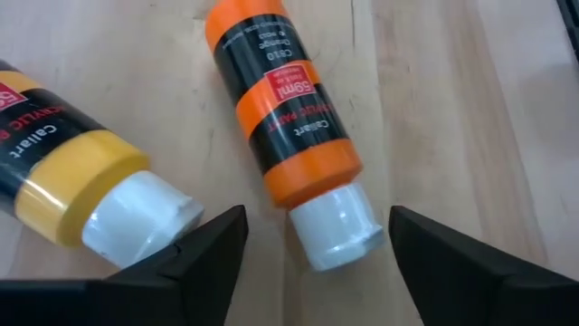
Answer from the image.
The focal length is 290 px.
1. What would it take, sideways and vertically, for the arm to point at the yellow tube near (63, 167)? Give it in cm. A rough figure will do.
7 centimetres left / 3 centimetres up.
